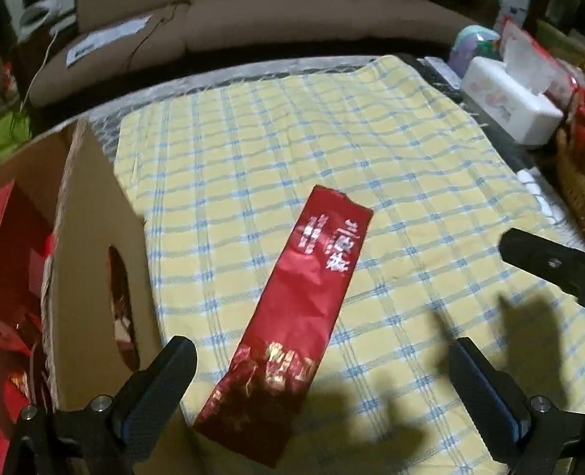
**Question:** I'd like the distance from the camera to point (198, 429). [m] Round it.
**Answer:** About 0.18 m from the camera.

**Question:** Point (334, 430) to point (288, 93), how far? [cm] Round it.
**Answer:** Best guess: 43 cm.

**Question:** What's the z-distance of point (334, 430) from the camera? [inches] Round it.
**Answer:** Its depth is about 7 in.

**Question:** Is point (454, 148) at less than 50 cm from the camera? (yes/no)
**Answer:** yes

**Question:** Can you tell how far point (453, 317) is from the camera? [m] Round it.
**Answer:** 0.23 m or so.

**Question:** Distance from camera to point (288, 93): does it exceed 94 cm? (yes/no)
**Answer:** no

